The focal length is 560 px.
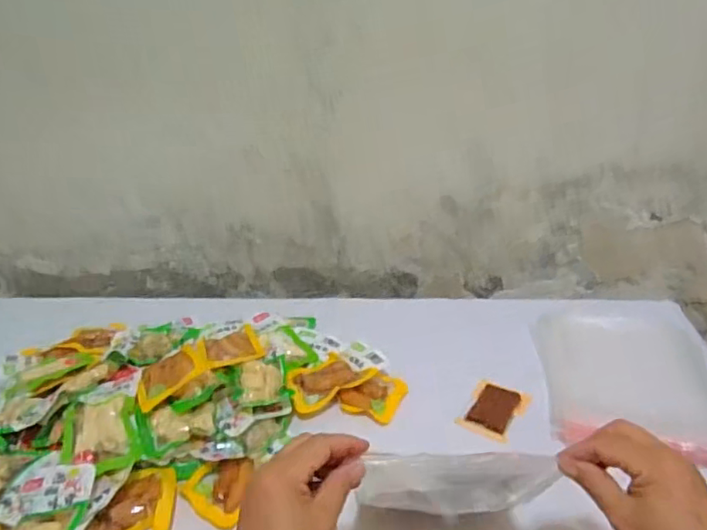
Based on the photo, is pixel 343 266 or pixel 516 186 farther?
pixel 343 266

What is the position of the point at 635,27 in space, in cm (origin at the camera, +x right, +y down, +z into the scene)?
(43.1, -36.3, 83.3)

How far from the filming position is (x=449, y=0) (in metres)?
0.868

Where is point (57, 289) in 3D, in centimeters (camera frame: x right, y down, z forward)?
(-61.3, 4.9, 119.0)

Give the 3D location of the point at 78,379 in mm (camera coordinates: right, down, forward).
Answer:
(-346, 144, 723)

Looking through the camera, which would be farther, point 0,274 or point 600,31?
point 0,274

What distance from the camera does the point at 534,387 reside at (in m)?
0.721

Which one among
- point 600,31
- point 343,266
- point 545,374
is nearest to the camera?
point 545,374

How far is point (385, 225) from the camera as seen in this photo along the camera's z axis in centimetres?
105.1

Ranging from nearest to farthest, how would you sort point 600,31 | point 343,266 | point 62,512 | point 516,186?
point 62,512, point 600,31, point 516,186, point 343,266

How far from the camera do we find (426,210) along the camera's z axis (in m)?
1.035

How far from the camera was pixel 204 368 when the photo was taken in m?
0.693

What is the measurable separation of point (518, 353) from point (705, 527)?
0.446 metres

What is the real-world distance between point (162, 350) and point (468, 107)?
2.042ft

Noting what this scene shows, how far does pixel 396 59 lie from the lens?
92.4cm

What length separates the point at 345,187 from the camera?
1.029 metres

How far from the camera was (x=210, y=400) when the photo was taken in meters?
0.674

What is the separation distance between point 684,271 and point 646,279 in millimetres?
68

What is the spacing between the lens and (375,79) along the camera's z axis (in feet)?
3.094

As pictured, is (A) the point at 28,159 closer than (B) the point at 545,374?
No

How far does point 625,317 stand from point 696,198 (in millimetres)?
311

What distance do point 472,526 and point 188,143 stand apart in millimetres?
815

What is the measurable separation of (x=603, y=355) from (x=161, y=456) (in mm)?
561
